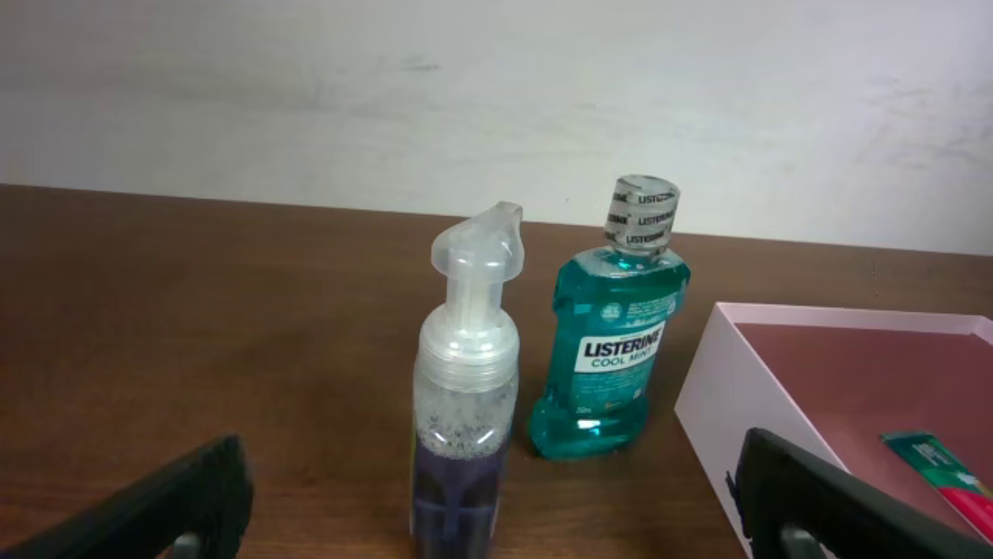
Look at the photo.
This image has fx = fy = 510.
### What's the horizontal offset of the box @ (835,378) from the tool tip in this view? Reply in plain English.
Seen from the wrist camera, the box is offset from the fingertips by 0.235m to the right.

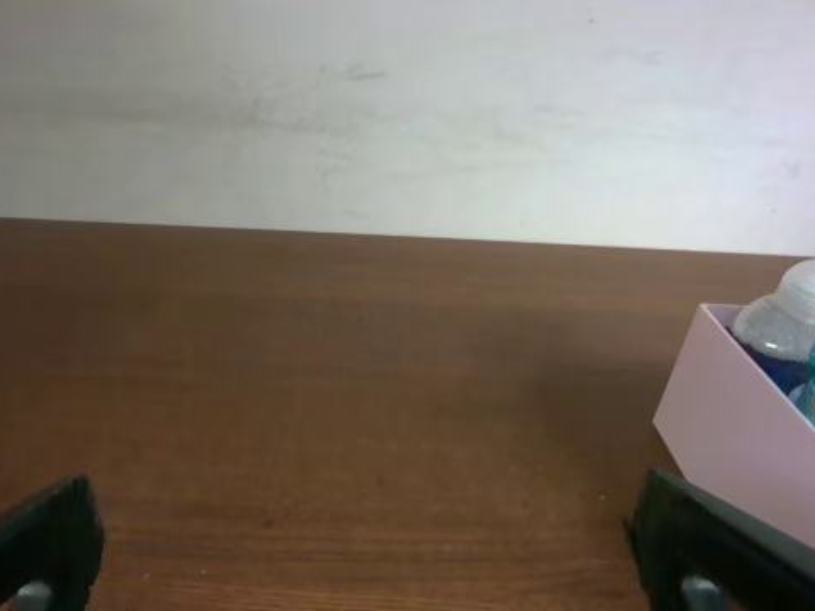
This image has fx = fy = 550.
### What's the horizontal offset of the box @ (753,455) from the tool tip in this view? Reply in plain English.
Seen from the wrist camera, the box is offset from the fingertips by 0.188m to the right.

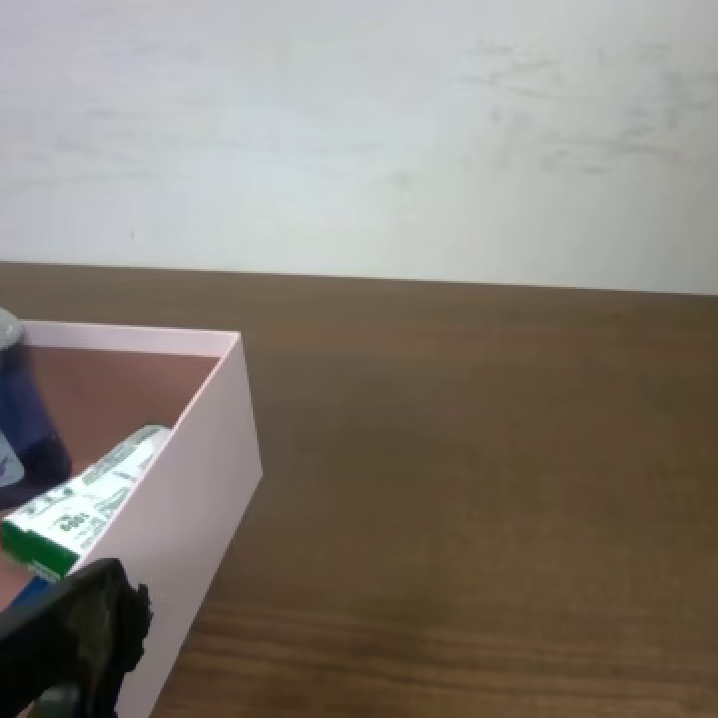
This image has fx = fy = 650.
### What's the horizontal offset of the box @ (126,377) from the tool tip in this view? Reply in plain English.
Seen from the wrist camera, the box is offset from the fingertips by 0.169m to the left.

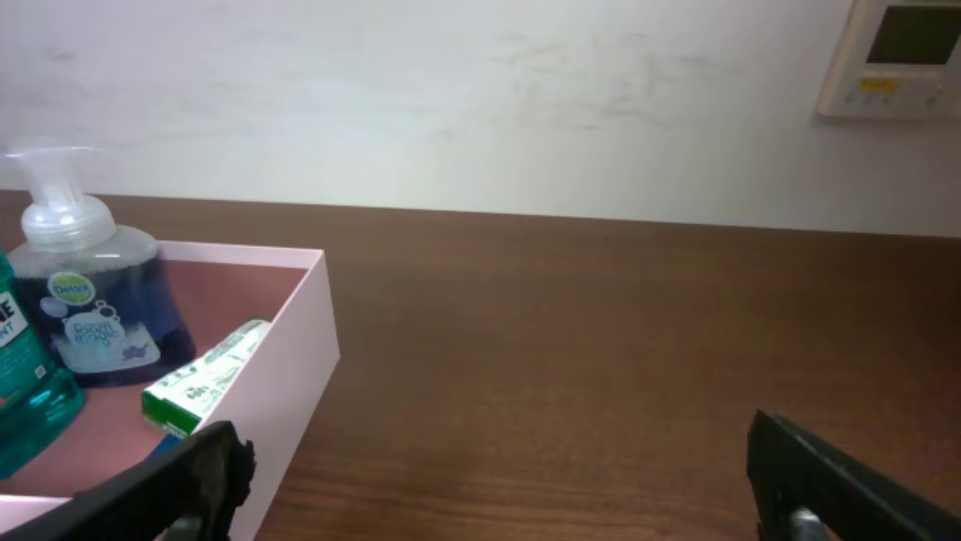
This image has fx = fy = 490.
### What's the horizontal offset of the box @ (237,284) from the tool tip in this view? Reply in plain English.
Seen from the wrist camera, the box @ (237,284) is offset from the fingertips by 0.169m to the left.

